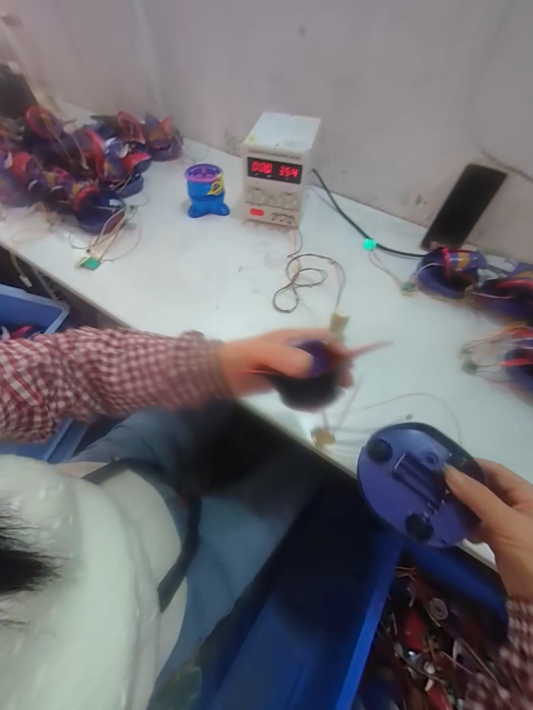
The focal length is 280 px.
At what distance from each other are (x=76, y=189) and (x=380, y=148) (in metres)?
0.640

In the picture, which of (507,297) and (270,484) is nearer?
(507,297)

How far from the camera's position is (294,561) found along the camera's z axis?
62.9 cm

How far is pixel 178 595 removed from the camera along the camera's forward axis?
34.2 cm

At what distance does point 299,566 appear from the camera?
618 mm

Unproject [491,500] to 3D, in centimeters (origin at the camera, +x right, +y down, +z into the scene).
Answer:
(19.4, 12.5, 23.9)

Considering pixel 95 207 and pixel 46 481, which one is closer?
pixel 46 481

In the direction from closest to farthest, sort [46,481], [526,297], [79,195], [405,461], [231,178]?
1. [46,481]
2. [405,461]
3. [526,297]
4. [79,195]
5. [231,178]

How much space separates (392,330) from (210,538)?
1.540 ft

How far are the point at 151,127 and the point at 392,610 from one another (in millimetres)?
1171

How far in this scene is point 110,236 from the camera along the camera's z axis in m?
0.582

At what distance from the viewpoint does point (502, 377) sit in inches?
17.36

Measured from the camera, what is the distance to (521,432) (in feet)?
1.339

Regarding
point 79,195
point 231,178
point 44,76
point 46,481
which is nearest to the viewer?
point 46,481

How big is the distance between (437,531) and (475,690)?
3.95 inches

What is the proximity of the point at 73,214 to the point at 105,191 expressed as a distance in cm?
9.0

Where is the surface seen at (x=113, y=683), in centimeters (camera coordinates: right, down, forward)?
(-9.8, 21.0, 17.8)

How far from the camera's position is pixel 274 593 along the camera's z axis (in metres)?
0.613

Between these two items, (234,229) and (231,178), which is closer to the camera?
(234,229)

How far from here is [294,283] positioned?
21.13 inches

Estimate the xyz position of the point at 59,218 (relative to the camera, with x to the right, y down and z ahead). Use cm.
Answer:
(-45.3, -29.8, 61.0)

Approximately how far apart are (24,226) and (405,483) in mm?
836

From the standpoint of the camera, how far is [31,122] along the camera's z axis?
66.1cm
